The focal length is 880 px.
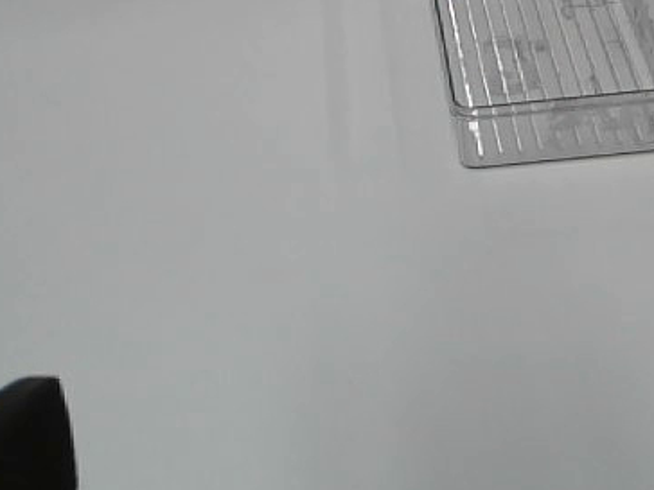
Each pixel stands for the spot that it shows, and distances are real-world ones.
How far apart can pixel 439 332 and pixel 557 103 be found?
131mm

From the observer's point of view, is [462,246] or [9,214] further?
[9,214]

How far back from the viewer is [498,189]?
46.3 cm

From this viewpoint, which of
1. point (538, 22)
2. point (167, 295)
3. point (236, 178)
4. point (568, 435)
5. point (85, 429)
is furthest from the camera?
point (538, 22)

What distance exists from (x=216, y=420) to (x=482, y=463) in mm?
117

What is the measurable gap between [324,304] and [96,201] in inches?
5.60

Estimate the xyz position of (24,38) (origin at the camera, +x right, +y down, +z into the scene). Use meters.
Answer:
(-0.190, -0.131, 0.576)

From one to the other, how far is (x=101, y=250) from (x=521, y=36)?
27.7 centimetres

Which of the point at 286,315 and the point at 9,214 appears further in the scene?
the point at 9,214

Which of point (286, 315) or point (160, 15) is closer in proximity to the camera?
point (286, 315)

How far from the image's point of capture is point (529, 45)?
20.86 inches

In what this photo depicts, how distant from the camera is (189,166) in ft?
1.622

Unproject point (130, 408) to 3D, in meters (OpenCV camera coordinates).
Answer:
(-0.086, 0.072, 0.407)

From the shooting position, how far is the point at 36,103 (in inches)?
21.12

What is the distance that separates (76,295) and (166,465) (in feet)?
0.347

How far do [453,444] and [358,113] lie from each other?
8.19 inches

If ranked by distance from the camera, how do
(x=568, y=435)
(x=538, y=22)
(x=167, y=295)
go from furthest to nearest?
(x=538, y=22) → (x=167, y=295) → (x=568, y=435)

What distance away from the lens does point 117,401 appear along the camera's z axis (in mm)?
410

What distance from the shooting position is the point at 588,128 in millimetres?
457

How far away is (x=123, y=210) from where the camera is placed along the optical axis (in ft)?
1.572

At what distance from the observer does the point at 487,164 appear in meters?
0.473

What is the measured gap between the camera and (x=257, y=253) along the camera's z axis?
1.483 feet

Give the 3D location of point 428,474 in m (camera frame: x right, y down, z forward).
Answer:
(0.042, 0.095, 0.372)
